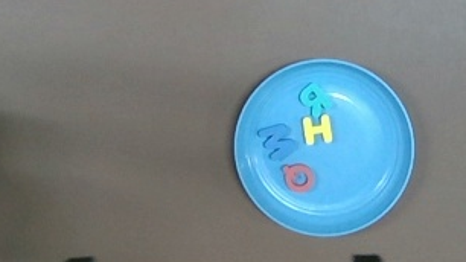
The distance from the camera to the blue plate near (323, 137) comes out to 66.5cm.
The physical width of the blue plate near (323, 137) comes out to 19.6cm.
